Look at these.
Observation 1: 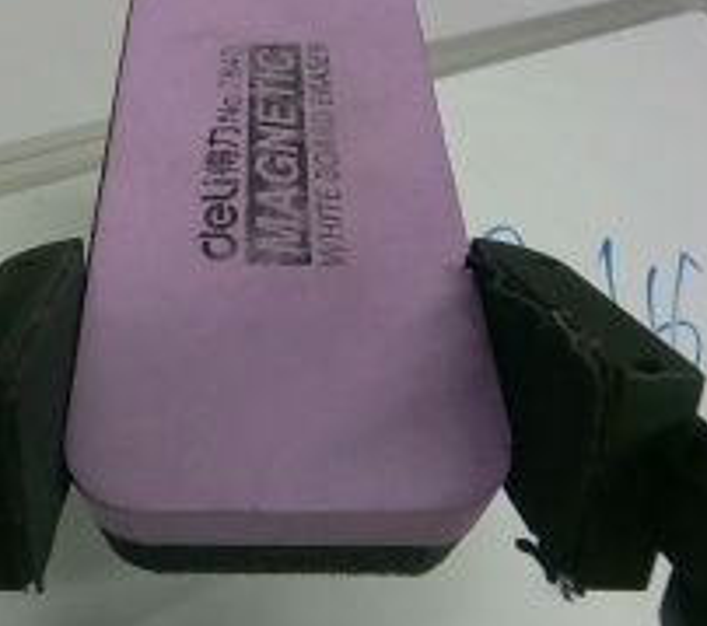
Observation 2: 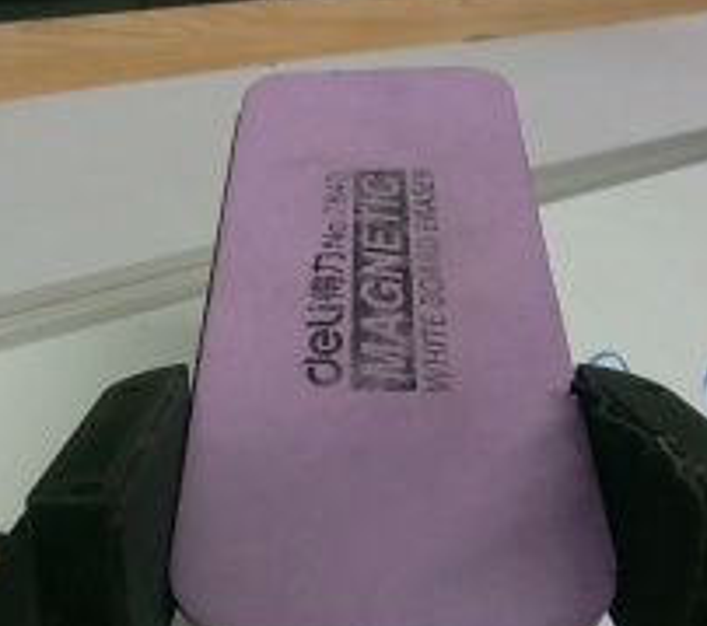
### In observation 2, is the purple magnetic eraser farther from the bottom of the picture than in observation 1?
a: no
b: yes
a

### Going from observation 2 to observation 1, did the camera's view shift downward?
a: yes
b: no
a

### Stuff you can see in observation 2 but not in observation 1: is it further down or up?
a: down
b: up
b

